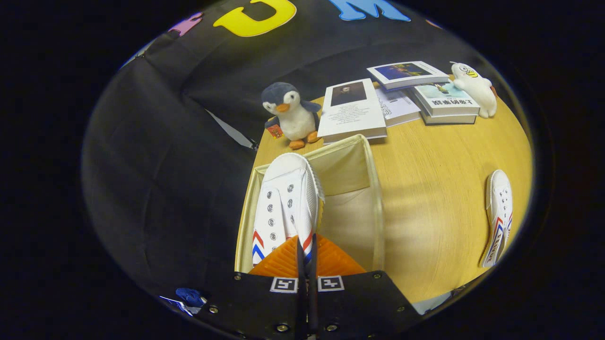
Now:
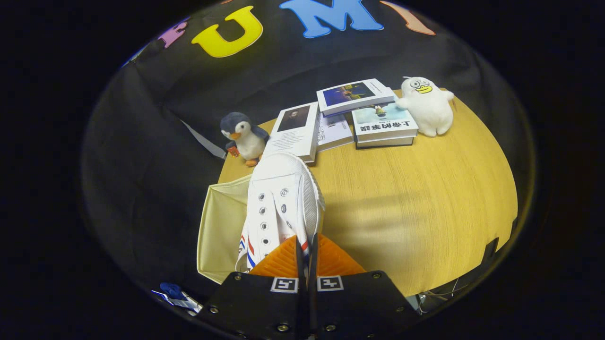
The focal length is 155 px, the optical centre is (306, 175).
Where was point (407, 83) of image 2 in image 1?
[456, 67]
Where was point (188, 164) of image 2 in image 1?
[213, 154]
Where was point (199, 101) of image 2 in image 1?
[225, 84]
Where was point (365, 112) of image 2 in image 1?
[428, 88]
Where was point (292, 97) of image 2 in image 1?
[337, 75]
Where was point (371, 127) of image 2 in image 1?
[442, 102]
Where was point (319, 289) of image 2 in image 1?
on the gripper
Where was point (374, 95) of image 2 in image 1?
[431, 74]
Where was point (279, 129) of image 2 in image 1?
[332, 104]
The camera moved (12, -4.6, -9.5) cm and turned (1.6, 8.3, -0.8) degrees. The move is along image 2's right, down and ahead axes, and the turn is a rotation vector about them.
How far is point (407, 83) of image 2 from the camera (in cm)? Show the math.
Match in image 1: (456, 67)
Lens distortion: too large to triangulate
Depth by eye ≈ 29.2 cm
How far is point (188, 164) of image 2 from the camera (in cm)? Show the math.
Match in image 1: (213, 154)
Lens distortion: too large to triangulate
Depth by eye ≈ 78.8 cm
